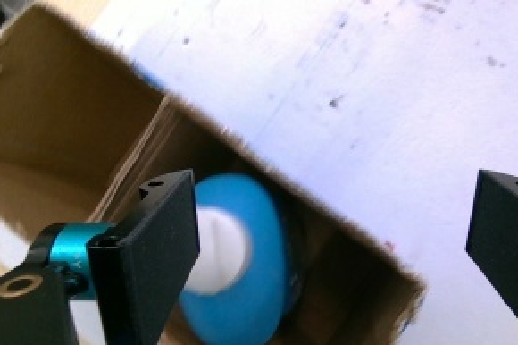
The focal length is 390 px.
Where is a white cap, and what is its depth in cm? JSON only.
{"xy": [222, 263], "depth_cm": 15.1}
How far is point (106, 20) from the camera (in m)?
0.380
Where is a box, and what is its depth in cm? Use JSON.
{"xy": [56, 131], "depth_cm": 27.0}
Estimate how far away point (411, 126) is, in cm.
34.1
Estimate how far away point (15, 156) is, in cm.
25.2
